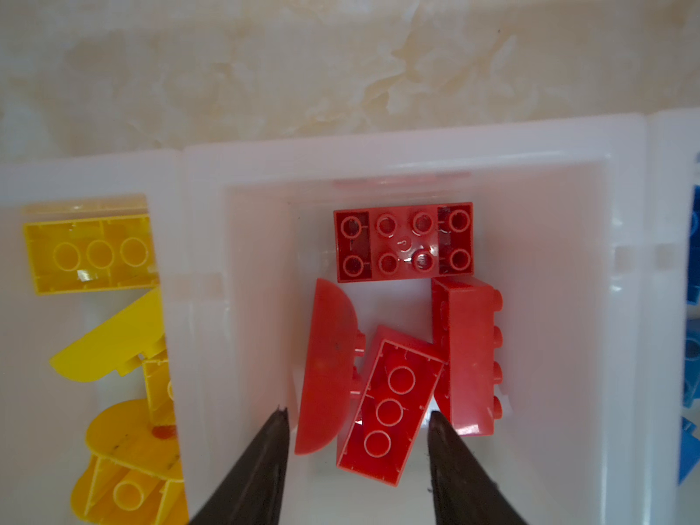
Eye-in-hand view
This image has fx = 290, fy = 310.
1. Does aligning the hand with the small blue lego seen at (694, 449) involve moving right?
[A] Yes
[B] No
[A] Yes
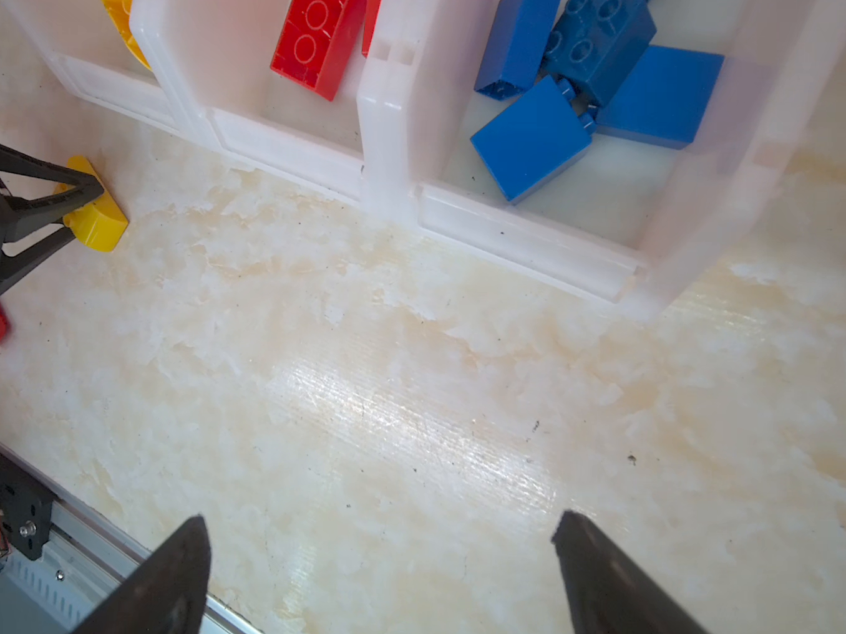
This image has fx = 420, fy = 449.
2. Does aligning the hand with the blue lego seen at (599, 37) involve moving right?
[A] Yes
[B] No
[A] Yes
